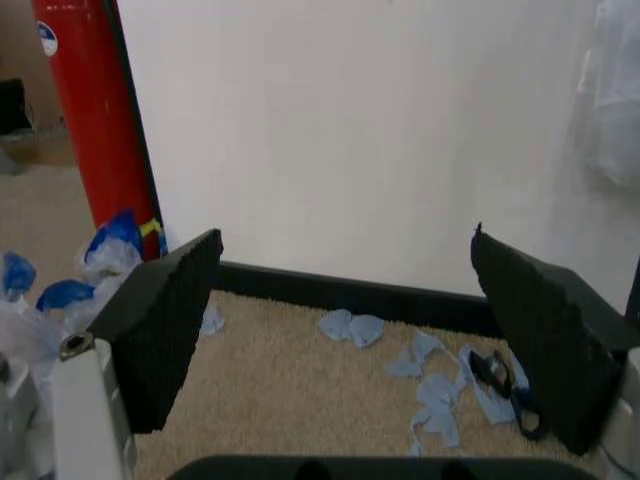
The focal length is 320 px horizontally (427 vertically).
Query: what depth is the spot at (104, 189) at
[meters] Round it.
Result: 0.59 m
Query: Guess how far the spot at (471, 137) is from the lens. [meters] Round it.
Result: 0.42 m
Query: Is the spot at (218, 67) set back farther from the camera than the spot at (544, 59)?
Result: yes
Query: Range to the spot at (470, 120), in meters? Round it.
Result: 0.41 m
Query: I need the actual distance from the spot at (470, 120) to the spot at (330, 146), not the on-screen one. [meters] Round it.
Result: 0.19 m
Query: What's the distance to the spot at (330, 146) from the camera position, in meters? Round it.
Result: 0.48 m
Query: Let me know the depth of the spot at (400, 111). [meters] Round it.
Result: 0.44 m
